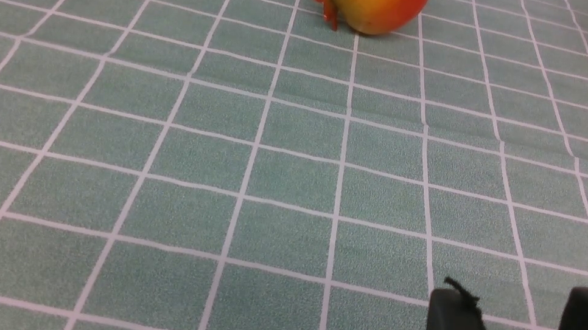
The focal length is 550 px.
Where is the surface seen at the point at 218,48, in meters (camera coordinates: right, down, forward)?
(-0.048, -0.074, 0.356)

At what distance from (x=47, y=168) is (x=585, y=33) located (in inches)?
17.44

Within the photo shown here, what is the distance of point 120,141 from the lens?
282mm

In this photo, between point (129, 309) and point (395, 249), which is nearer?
point (129, 309)

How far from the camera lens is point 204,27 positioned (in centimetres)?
37.0

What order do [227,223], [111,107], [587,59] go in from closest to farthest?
[227,223] → [111,107] → [587,59]

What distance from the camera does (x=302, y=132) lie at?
12.38 inches

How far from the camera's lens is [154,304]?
22.1 centimetres

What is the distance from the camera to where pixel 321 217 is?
0.888 feet

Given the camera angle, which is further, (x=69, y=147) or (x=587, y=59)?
(x=587, y=59)

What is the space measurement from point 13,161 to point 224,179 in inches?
3.84

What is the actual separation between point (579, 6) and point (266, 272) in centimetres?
43.5

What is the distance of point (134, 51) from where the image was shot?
33.7 centimetres

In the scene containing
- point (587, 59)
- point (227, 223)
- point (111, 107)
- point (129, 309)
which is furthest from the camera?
point (587, 59)

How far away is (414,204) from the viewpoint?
0.951ft

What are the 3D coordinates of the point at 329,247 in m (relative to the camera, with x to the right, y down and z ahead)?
(0.017, 0.039, 0.259)

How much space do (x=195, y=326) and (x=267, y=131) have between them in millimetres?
126

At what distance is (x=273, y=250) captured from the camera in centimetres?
25.1

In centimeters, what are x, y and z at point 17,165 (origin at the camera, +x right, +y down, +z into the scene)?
(-12.8, 0.0, 25.9)

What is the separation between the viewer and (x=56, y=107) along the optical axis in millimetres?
290

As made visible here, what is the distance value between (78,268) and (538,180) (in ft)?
0.835

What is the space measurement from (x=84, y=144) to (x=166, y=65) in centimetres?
8.1

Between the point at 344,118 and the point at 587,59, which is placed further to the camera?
the point at 587,59
